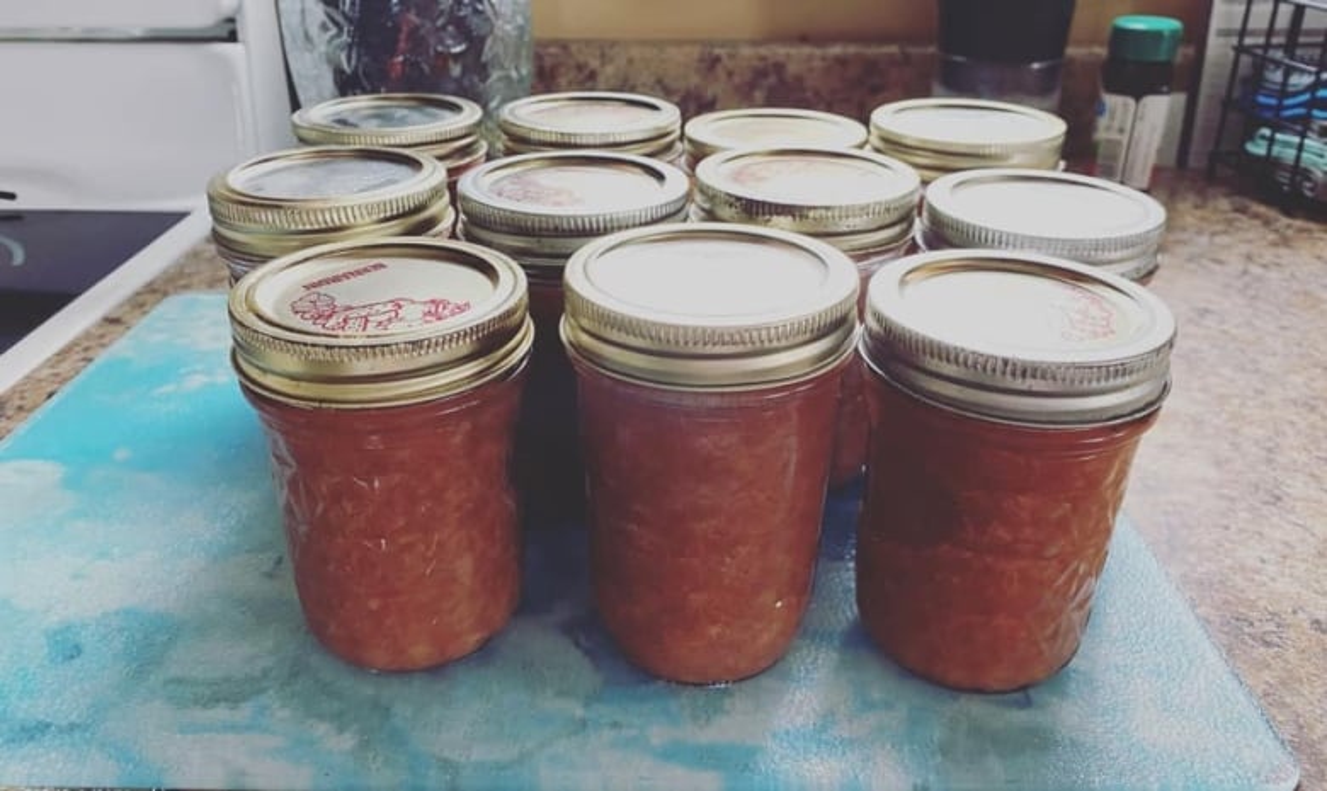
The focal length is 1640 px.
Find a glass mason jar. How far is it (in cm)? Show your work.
Pixel: (708, 434)
Opposite edges: (698, 682), (715, 223)
Span in pixels = √((715 − 698)² + (682 − 223)²) = 459 px
Real span ≈ 11.6 cm
Distance = focal length × real span ÷ span in pixels = 1640 × 11.6 ÷ 459 = 41.4 cm
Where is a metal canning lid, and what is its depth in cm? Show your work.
Pixel: (1018, 335)
Opposite edges: (868, 315), (1167, 359)
Span in pixels = √((1167 − 868)² + (359 − 315)²) = 302 px
Real span ≈ 7.5 cm
Distance = focal length × real span ÷ span in pixels = 1640 × 7.5 ÷ 302 = 40.7 cm
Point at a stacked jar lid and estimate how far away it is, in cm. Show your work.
Pixel: (1047, 218)
Opposite edges: (926, 203), (1164, 233)
Span in pixels = √((1164 − 926)² + (233 − 203)²) = 240 px
Real span ≈ 7.0 cm
Distance = focal length × real span ÷ span in pixels = 1640 × 7.0 ÷ 240 = 47.8 cm
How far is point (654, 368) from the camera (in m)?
0.39
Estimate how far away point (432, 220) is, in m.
0.48
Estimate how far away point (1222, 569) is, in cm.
46.8
